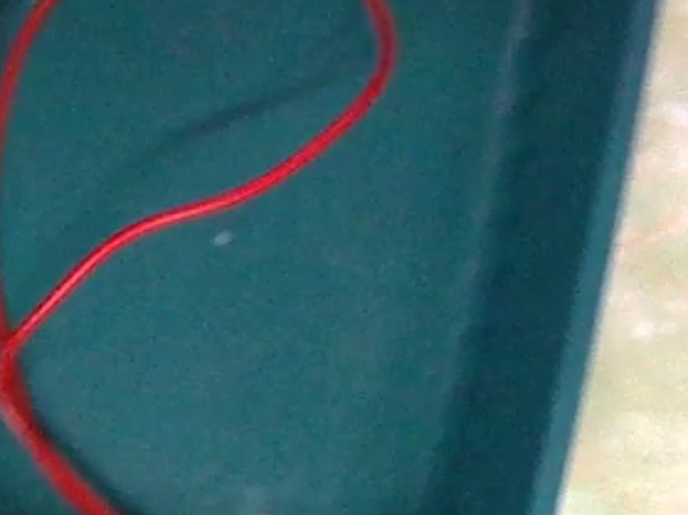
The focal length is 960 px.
With the point at [536, 388] set to zero depth, the point at [176, 6] sits at 0.049 m.
The camera sees the point at [390, 225] at a depth of 0.260 m.
The depth of the point at [422, 489] is 0.255 m.
The distance between the camera and the point at [141, 252] comes out to 0.256 m.
The depth of the point at [487, 417] is 0.234 m.
From where the picture was taken, the point at [28, 287] is about 0.253 m away.
The distance separating the point at [141, 252] and the point at [422, 489] is roughly 0.097 m.
